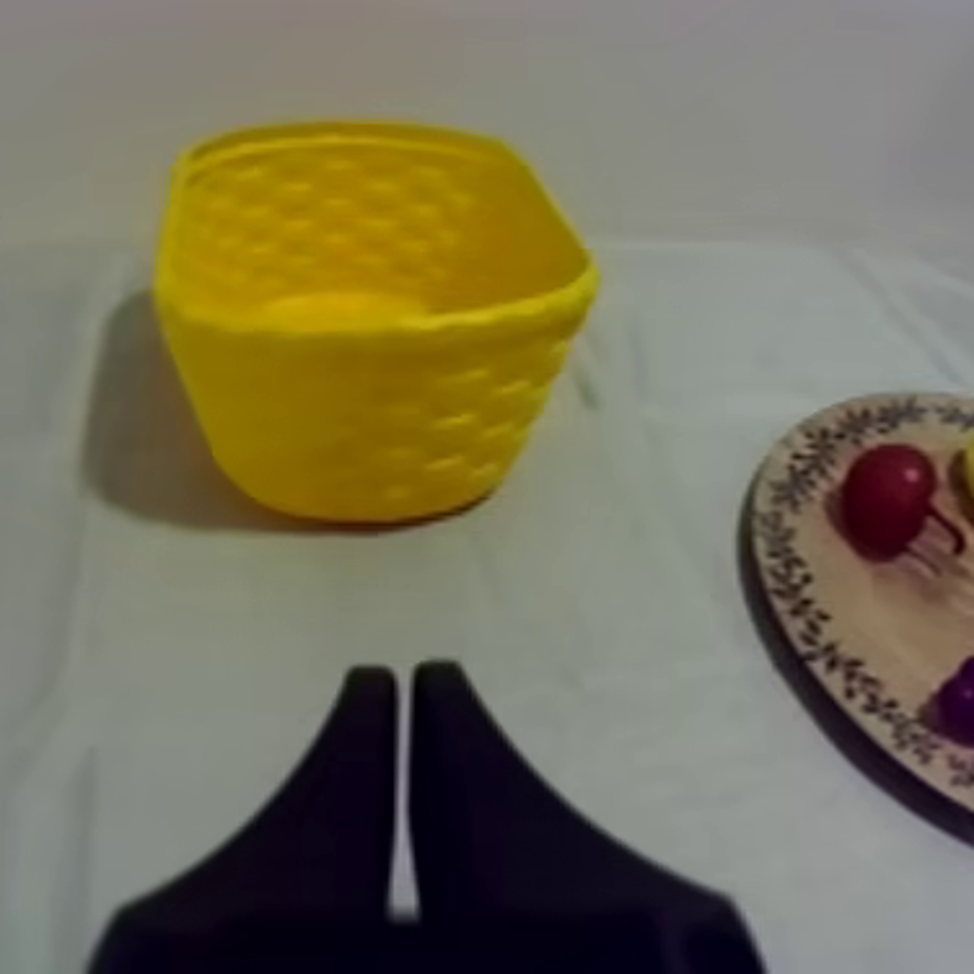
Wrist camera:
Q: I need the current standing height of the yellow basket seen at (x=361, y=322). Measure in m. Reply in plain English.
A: I'd say 0.115 meters.
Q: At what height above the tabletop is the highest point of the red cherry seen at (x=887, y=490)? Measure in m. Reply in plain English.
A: It reaches 0.048 meters.
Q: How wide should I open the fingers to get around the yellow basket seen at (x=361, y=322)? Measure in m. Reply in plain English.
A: About 0.173 meters across.
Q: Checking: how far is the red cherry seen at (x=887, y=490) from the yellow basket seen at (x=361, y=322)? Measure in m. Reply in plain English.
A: It's about 0.262 meters.
